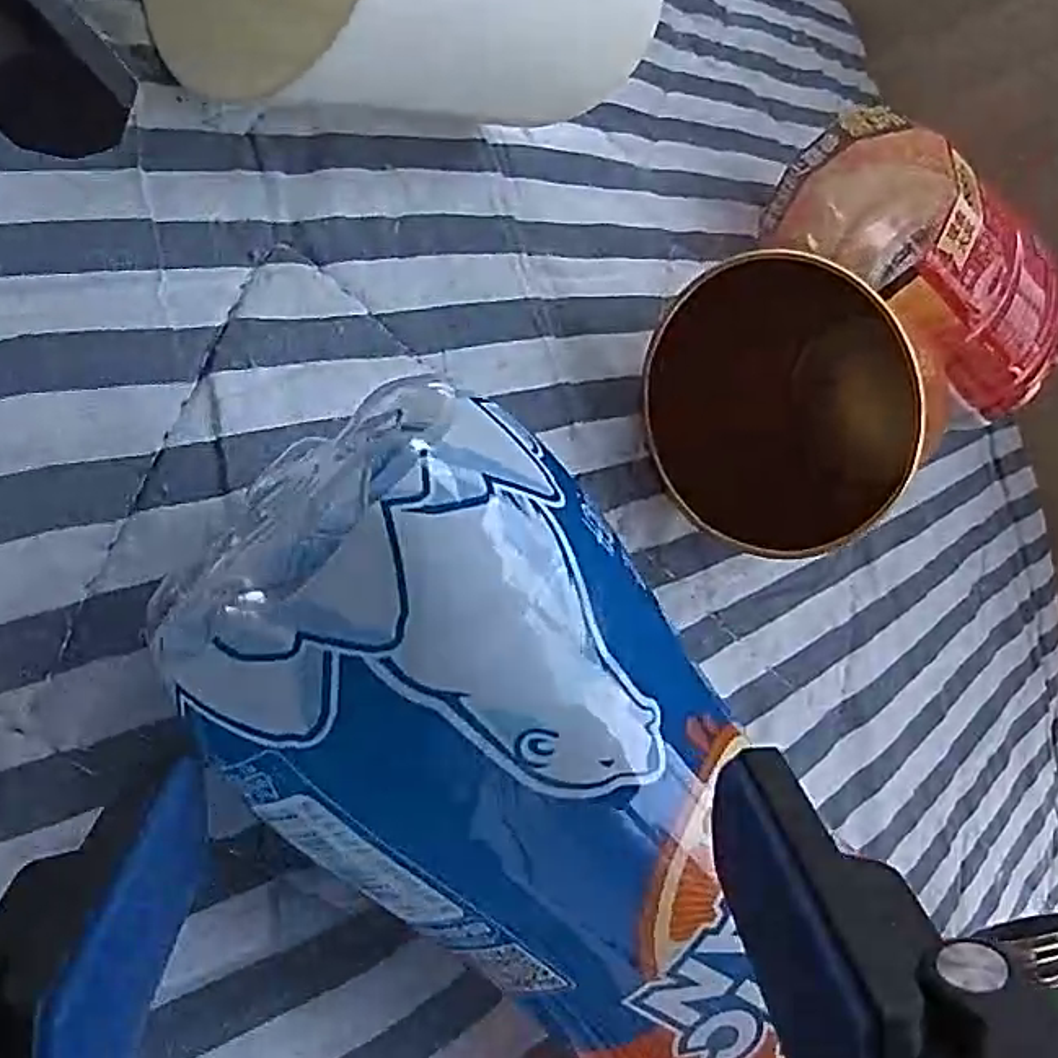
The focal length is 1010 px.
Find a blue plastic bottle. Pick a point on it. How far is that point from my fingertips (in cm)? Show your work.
Where the fingertips would meet: pixel (463, 779), depth ≈ 12.9 cm
Blue plastic bottle: pixel (452, 760), depth ≈ 11.9 cm
Forward = object depth - fingertip depth = 11.9 - 12.9 = -1.0 cm
Right of the fingertips ≈ -0.1 cm
Down from the fingertips ≈ -0.5 cm
Distance = √(forward² + right² + down²) = √((-1.0)² + (-0.1)² + (-0.5)²) = 1.1 cm
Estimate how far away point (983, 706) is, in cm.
35.5
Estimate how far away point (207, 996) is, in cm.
14.0
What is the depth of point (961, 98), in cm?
47.2
